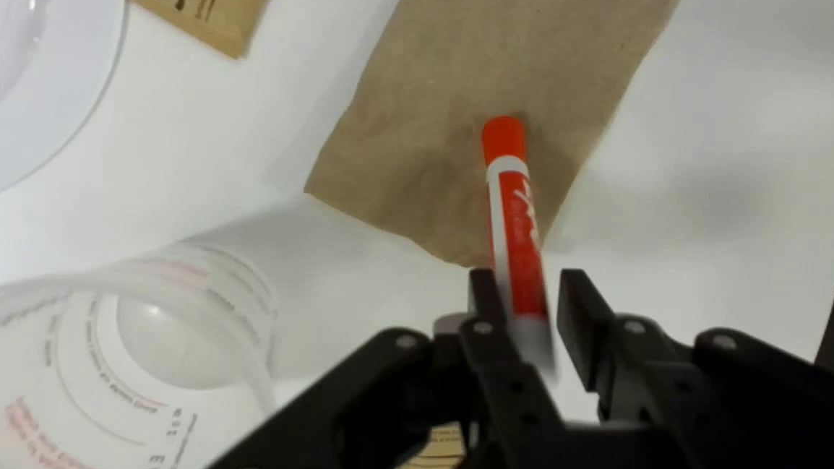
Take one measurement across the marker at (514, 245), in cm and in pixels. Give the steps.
Physical span ≈ 1.5 cm
Edge pixels: (491, 249), (536, 243)
Span in the image = √((536 − 491)² + (249 − 243)²) = 45 px
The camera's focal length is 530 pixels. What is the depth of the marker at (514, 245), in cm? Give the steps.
Depth = focal length × physical span / span in the image = 530 × 1.5 / 45 = 17.7 cm
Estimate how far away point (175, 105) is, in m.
0.206
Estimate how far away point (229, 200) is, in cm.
21.6
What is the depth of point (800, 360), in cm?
11.3
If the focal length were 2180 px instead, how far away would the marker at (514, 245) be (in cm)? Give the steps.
Depth = focal length × physical span / span in the image = 2180 × 1.5 / 45 = 72.7 cm
